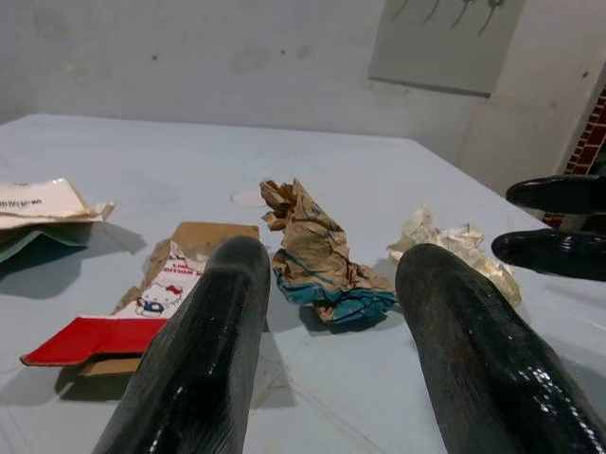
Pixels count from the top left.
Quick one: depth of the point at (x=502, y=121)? Close to 88.6 cm.
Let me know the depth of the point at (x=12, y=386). Maybe 18.4 cm.
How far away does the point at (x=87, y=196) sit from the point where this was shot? I'd estimate 39.0 cm.
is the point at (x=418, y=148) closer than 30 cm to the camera no
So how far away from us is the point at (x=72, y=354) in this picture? About 18.3 cm from the camera.
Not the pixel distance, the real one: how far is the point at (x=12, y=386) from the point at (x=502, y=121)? Around 98.0 cm.
